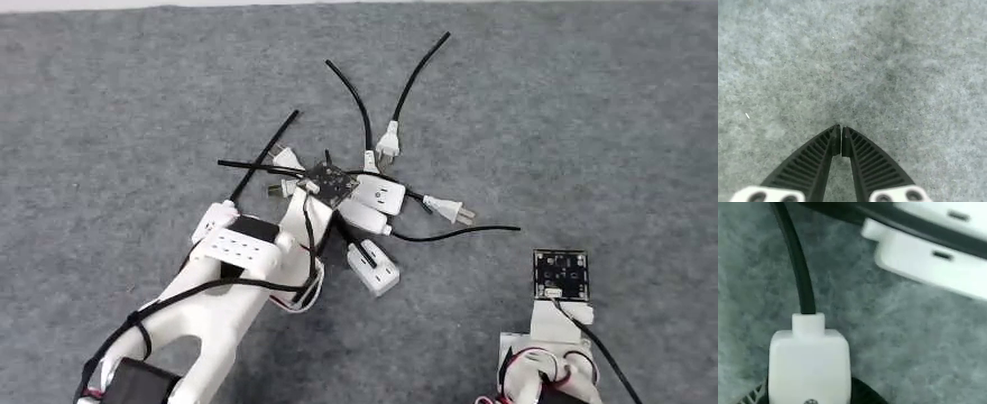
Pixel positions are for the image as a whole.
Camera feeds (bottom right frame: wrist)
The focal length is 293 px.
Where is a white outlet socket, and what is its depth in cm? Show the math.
Location: (809, 395)
Edge pixels: (768, 389), (851, 387)
Apparent span = sqrt((851 - 768)**2 + (389 - 387)**2) = 83 px
True span ~ 2.9 cm
Depth = focal length * true span / apparent span = 293 * 2.9 / 83 = 10.2 cm
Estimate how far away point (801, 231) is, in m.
0.109
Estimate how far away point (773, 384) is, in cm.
10.3
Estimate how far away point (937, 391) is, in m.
0.125
